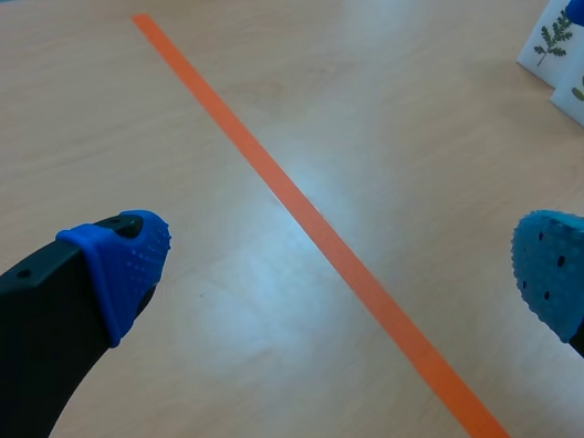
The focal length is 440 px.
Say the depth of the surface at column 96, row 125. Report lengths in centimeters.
About 37.6 centimeters
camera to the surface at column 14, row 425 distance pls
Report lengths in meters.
About 0.072 meters
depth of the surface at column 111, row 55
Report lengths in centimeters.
About 42.9 centimeters
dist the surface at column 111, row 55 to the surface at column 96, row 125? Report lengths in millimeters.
About 97 millimeters
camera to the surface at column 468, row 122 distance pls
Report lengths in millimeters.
About 401 millimeters
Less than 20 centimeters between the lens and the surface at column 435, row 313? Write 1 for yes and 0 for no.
0
